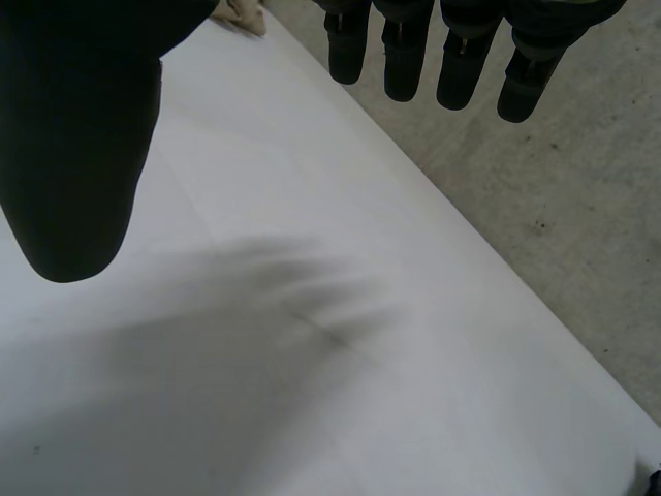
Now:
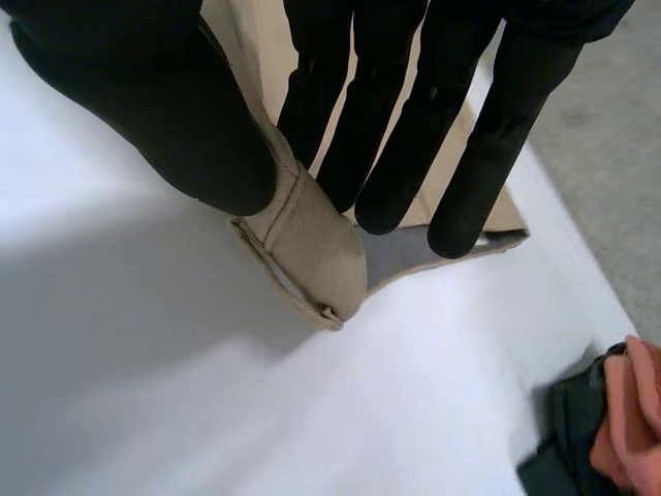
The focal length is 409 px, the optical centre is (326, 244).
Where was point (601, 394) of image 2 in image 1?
out of view
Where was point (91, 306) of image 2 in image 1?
[26, 426]
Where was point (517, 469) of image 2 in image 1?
out of view
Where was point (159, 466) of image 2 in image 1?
out of view
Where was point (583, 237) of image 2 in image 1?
[580, 342]
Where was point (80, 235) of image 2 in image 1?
[26, 334]
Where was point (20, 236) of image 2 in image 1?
out of view
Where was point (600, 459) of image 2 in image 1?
out of view
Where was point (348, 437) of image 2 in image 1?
out of view
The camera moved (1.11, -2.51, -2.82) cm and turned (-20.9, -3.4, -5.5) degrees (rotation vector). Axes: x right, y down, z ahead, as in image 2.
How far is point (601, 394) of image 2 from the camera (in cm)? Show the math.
In image 1: out of view, so can't triangulate
Depth by eye ≈ 29.7 cm
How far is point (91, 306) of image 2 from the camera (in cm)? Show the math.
In image 1: (26, 426)
Lens distortion: small
With the camera's turn undone = (26, 426) rotated by (20.9, 3.4, 5.5) degrees = (74, 238)
Parallax in y = 238 − 306 = -68 px
Pixels from centre = 238 − 244 = -6 px
Depth = (focal length × move down − pixels from centre × move ahead) / parallax = (409 × (-2.51) − (-6) × (-2.82)) / (-68) = (-1026.59 − 16.92) / (-68) = -1043.51 / (-68) = 15.3 cm
